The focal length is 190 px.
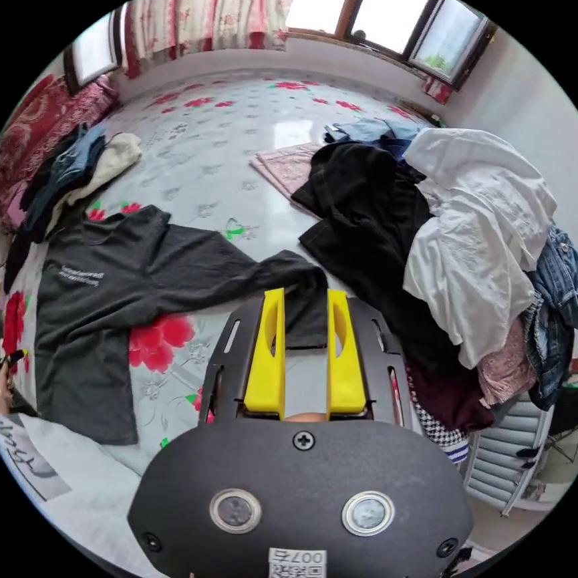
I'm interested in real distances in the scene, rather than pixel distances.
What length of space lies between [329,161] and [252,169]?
0.183 m

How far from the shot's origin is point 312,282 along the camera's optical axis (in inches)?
11.15

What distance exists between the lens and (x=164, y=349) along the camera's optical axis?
25.6 centimetres

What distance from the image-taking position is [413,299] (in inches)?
10.65

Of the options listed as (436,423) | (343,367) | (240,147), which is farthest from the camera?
(240,147)

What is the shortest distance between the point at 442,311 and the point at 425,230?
139 mm

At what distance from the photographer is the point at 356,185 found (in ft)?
1.076

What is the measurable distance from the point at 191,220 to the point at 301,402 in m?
0.388

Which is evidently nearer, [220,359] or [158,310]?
[220,359]

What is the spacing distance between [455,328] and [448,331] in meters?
0.017

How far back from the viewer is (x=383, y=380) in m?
0.061

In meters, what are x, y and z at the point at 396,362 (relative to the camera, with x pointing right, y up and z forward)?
(0.045, -0.030, 0.067)

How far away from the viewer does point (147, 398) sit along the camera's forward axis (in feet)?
0.739

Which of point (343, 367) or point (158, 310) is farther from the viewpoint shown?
point (158, 310)

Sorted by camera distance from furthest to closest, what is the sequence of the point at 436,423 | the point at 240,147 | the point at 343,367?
the point at 240,147 → the point at 436,423 → the point at 343,367

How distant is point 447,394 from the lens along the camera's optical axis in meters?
0.230

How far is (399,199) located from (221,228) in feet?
1.149

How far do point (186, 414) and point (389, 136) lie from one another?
765 millimetres

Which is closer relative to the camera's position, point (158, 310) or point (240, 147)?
point (158, 310)

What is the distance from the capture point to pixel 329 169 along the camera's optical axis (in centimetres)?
34.6

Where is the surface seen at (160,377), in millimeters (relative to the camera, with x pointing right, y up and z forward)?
(-209, -139, 240)

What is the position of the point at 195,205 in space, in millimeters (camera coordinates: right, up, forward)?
(-201, 178, 353)

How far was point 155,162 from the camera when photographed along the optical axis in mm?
402
